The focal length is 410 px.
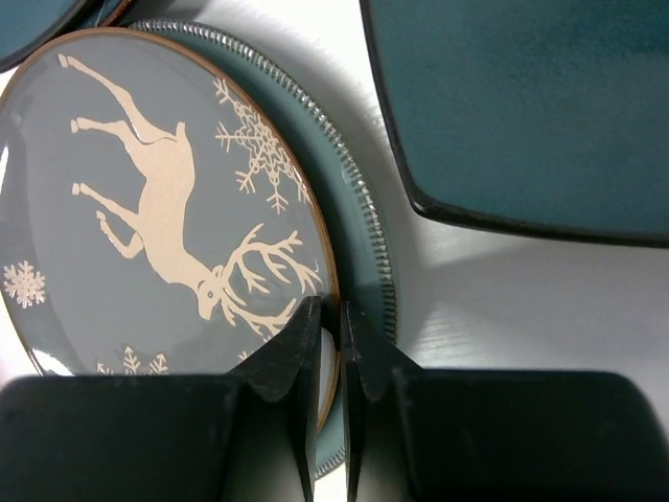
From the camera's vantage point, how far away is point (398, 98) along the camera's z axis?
105mm

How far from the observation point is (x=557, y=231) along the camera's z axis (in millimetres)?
97

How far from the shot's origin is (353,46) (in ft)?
0.471

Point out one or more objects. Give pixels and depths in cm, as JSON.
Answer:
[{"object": "blue-grey plate", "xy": [365, 220], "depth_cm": 13.3}, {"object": "reindeer plate", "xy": [136, 209], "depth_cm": 18.5}]

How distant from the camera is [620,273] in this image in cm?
12.5

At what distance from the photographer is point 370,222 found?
0.133 meters

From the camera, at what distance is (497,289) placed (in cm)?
14.3

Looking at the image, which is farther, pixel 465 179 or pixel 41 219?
pixel 41 219

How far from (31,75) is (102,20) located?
0.045m

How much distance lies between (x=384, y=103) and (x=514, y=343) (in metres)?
0.095

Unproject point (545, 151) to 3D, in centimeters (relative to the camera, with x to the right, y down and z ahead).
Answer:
(5.0, -2.3, 9.5)

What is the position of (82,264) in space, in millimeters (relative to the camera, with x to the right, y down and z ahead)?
(-127, 7, 209)

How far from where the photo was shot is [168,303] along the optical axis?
0.631 feet

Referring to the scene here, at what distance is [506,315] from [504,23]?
9.2 cm

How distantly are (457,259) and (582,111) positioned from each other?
0.217 feet

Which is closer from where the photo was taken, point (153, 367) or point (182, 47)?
point (182, 47)

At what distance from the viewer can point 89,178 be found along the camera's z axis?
0.191m

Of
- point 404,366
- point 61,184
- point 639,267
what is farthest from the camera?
point 61,184
